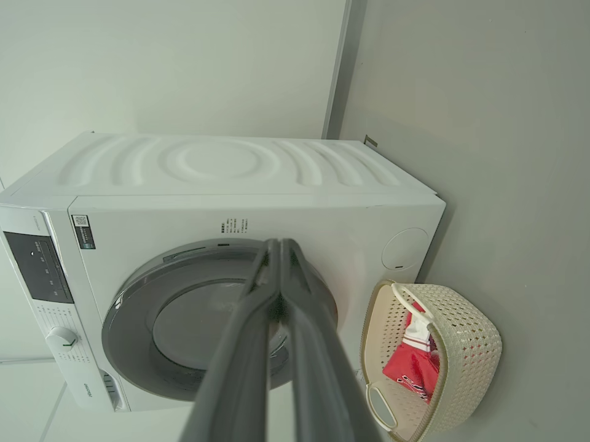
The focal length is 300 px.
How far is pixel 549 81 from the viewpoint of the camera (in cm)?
43.5

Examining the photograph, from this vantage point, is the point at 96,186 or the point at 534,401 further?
the point at 96,186

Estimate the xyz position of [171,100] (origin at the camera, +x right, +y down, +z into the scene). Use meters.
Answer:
(-0.395, -0.381, 0.955)

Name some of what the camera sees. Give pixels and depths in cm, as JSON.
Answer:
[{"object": "basket", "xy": [471, 350], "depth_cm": 44.9}, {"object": "washing machine", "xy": [220, 177], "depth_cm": 57.5}, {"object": "clothes", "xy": [414, 368], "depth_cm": 55.3}]

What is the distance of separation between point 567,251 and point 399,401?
40.9 centimetres

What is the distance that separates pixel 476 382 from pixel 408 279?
0.204 m

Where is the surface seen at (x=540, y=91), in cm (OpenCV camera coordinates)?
(33.7, -17.9, 44.7)

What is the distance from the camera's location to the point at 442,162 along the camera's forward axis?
628 millimetres

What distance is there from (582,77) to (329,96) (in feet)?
2.376

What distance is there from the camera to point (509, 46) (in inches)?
19.68

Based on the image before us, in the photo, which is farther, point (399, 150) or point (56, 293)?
point (399, 150)

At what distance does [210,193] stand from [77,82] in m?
0.707

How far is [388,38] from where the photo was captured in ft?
2.751

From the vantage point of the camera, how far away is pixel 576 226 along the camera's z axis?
38.8 centimetres

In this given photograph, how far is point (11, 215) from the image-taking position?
0.453 meters

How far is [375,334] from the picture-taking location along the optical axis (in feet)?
2.037

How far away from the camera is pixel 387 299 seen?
1.938 feet

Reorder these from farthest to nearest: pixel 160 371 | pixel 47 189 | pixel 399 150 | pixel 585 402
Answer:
pixel 399 150 > pixel 160 371 > pixel 47 189 > pixel 585 402
